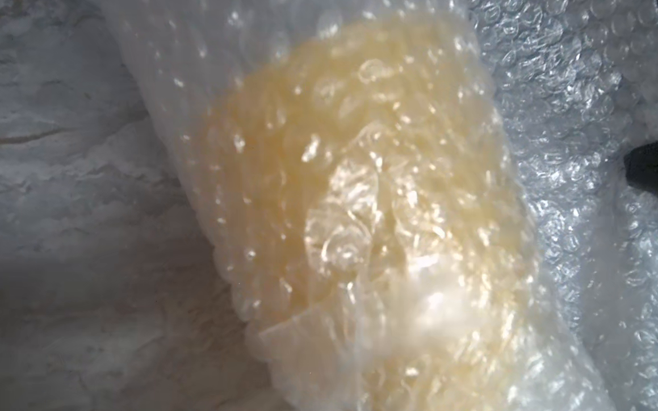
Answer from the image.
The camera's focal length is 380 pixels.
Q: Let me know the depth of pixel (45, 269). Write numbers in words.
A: Thirteen centimetres
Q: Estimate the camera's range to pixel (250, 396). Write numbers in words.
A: Fourteen centimetres
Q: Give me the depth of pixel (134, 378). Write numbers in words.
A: Twelve centimetres
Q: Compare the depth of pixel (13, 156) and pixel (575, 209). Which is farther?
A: Pixel (575, 209)
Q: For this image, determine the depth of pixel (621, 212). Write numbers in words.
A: Seventeen centimetres
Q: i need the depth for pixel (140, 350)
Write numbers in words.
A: Thirteen centimetres
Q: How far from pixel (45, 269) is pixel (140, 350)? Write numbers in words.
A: Four centimetres
